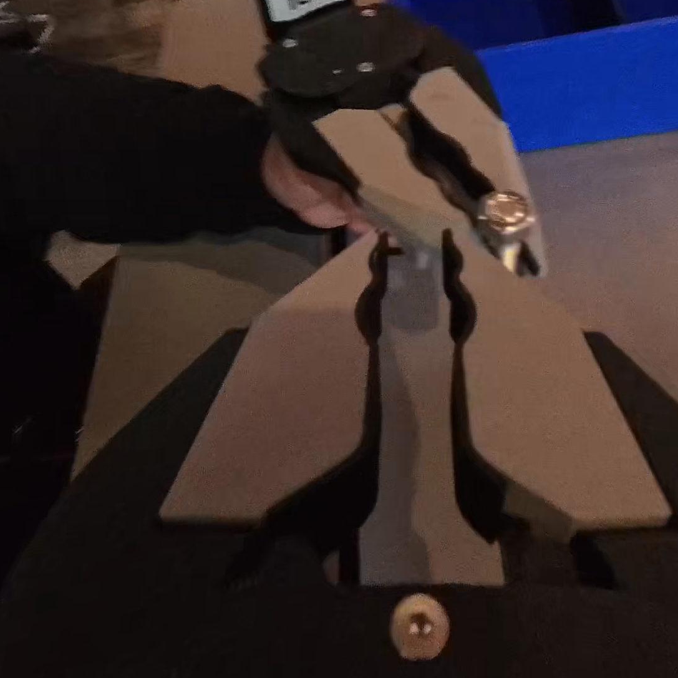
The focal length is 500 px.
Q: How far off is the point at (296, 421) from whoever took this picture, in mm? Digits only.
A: 80
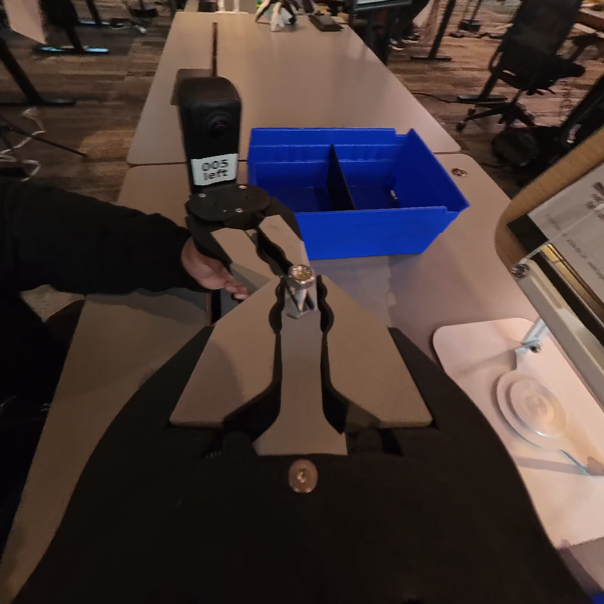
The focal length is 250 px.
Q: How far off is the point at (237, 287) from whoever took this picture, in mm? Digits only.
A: 265
